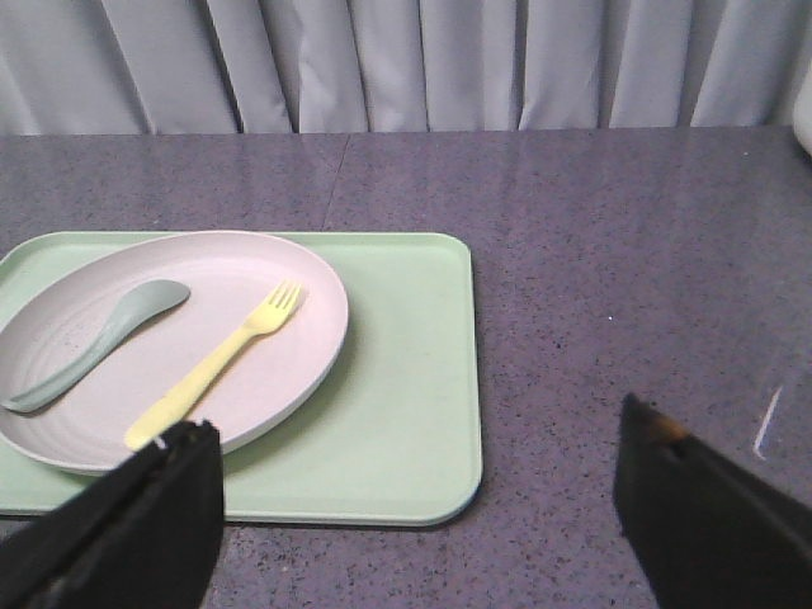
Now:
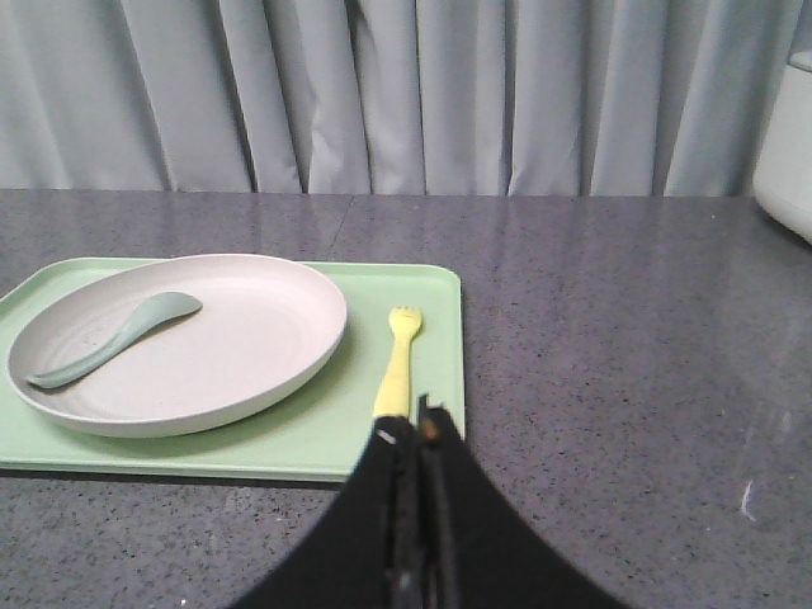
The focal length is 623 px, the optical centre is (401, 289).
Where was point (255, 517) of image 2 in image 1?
[260, 566]
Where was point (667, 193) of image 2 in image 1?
[695, 123]
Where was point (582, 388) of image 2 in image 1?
[607, 389]
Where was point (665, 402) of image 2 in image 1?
[696, 406]
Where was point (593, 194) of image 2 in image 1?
[613, 126]
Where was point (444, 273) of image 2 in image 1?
[452, 242]
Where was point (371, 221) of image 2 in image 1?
[369, 169]
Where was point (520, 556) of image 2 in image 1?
on the gripper
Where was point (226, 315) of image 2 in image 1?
[217, 304]
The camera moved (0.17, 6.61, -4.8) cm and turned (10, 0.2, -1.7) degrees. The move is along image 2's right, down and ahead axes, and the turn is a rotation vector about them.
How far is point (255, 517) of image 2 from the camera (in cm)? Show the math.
In image 1: (260, 566)
Lens distortion: small
Without the rotation = (260, 566) rotated by (-10, -0.2, 1.7) degrees = (233, 704)
Disparity in y = 704 - 517 = 187 px
Pixels from centre = 704 - 289 = 415 px
Depth = (focal length * move down - pixels from centre * move ahead) / disparity = (623 * 6.61 - 415 * (-4.8)) / 187 = (4118.03 - (-1992)) / 187 = 6110.03 / 187 = 32.7 cm
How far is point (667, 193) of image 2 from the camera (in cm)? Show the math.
In image 1: (695, 123)
Lens distortion: small
Without the rotation = (695, 123) rotated by (-10, -0.2, 1.7) degrees = (687, 244)
Disparity in y = 244 - 193 = 51 px
Pixels from centre = 244 - 289 = -45 px
Depth = (focal length * move down - pixels from centre * move ahead) / disparity = (623 * 6.61 - (-45) * (-4.8)) / 51 = (4118.03 - 216) / 51 = 3902.03 / 51 = 76.5 cm
